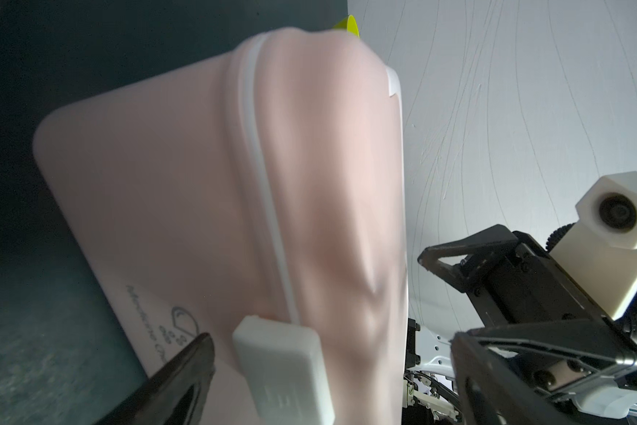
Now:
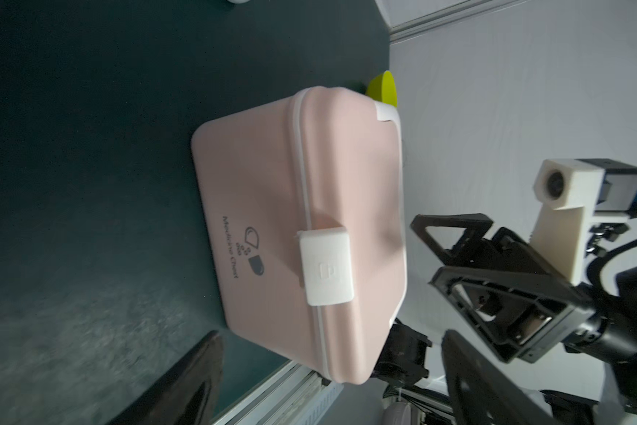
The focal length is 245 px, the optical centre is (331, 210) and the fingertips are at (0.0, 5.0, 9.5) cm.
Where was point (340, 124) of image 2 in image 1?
[353, 123]
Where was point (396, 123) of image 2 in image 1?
[399, 96]
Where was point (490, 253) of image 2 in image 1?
[506, 268]
